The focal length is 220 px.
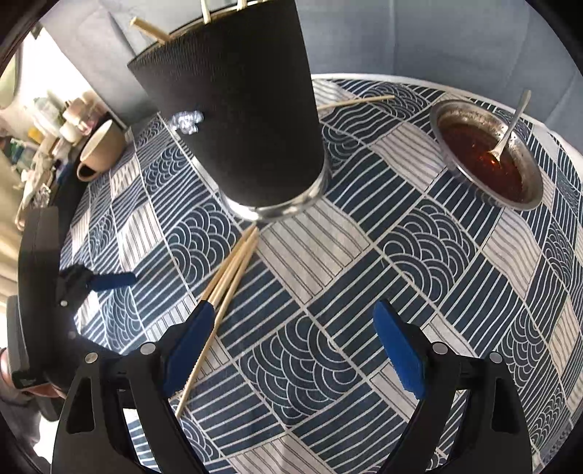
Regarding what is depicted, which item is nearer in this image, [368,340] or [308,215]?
[368,340]

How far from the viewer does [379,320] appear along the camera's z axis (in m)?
0.104

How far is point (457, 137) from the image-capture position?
0.169 meters

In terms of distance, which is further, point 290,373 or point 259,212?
point 259,212

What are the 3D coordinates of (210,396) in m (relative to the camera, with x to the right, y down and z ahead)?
(-0.069, 0.132, 0.150)

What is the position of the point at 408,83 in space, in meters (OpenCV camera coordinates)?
(0.174, -0.235, 0.235)

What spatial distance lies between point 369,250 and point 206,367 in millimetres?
168

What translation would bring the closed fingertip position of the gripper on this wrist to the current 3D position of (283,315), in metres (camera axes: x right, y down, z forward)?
(-0.007, 0.020, 0.037)

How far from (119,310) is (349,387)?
0.837 ft

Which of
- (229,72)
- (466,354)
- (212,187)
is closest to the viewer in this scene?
(229,72)

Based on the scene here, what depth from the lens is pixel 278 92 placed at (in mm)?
101

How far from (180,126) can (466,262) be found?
9.20 inches

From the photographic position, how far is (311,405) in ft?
0.444

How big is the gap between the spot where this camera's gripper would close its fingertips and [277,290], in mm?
46

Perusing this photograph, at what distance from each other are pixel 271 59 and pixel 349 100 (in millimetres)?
198

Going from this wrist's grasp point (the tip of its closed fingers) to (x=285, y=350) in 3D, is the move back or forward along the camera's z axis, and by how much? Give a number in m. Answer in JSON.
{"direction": "forward", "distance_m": 0.027}

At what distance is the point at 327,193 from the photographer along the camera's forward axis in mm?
196

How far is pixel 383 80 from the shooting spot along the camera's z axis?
0.245 metres

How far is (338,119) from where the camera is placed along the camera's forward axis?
229 millimetres

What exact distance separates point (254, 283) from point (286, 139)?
11.3 centimetres

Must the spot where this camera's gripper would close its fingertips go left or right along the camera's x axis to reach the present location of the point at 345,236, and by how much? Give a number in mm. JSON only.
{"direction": "right", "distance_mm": 43}

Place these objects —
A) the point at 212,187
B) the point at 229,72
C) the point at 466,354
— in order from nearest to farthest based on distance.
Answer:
the point at 229,72, the point at 466,354, the point at 212,187

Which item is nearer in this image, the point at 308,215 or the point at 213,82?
the point at 213,82

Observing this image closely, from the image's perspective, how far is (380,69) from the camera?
0.232 metres

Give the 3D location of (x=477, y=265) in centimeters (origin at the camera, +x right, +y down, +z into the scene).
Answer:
(16.2, 2.0, 14.3)

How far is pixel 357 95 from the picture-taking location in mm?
241

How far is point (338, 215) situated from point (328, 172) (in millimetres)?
47
